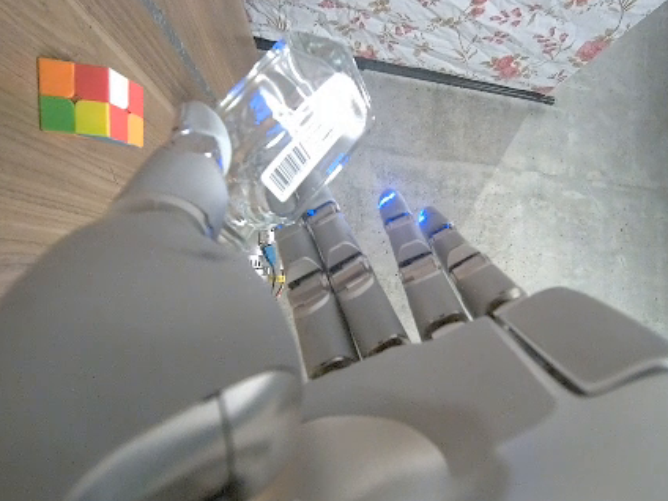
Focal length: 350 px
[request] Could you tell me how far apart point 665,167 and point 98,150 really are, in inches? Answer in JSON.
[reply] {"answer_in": 59.6}
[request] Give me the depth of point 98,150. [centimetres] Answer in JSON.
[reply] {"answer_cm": 37.2}
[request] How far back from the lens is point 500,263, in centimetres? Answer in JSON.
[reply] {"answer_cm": 101.1}
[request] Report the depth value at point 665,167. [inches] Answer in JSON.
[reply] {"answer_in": 41.5}
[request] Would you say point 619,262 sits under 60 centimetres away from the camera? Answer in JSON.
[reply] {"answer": false}
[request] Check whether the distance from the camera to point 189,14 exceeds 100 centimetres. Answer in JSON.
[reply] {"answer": false}
